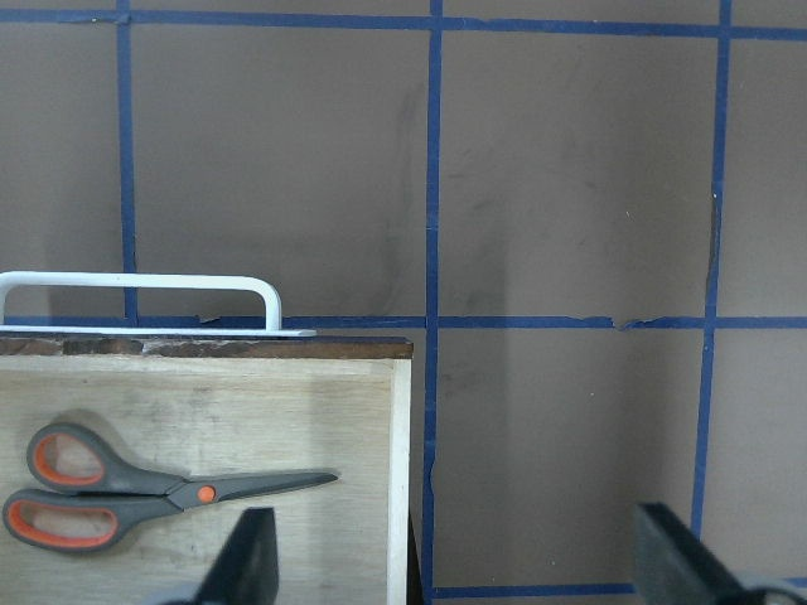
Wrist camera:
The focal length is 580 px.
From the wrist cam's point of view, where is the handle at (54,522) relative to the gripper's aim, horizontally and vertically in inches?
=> left: 9.1; down: 3.8
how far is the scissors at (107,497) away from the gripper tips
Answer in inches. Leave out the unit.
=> 11.3
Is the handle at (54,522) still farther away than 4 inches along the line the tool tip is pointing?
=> Yep
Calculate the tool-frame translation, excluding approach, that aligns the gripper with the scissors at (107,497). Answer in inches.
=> left: 7.7; down: 3.1
